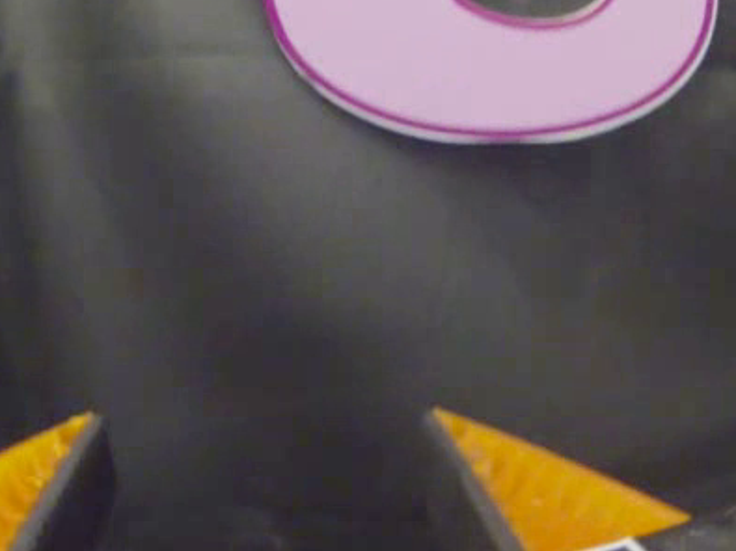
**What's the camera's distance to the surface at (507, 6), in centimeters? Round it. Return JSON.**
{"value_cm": 30}

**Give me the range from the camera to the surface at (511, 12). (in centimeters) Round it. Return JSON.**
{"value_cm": 30}

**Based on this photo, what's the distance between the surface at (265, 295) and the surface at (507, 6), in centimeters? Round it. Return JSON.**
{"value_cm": 23}

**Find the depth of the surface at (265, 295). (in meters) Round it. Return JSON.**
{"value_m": 0.36}

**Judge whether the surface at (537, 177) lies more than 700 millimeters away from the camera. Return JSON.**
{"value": false}

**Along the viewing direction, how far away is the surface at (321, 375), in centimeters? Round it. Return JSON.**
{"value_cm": 38}

